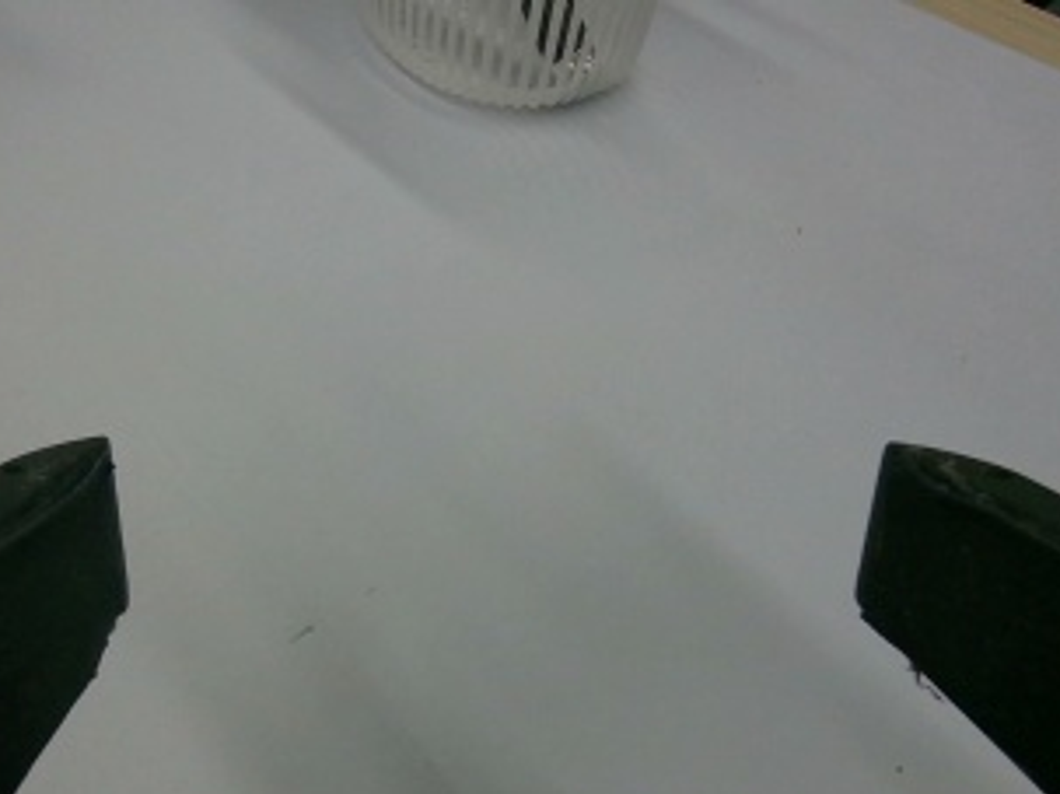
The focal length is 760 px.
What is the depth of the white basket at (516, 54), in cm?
29.7
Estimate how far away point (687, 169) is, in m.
0.279
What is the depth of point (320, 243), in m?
0.255
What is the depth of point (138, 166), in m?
0.274
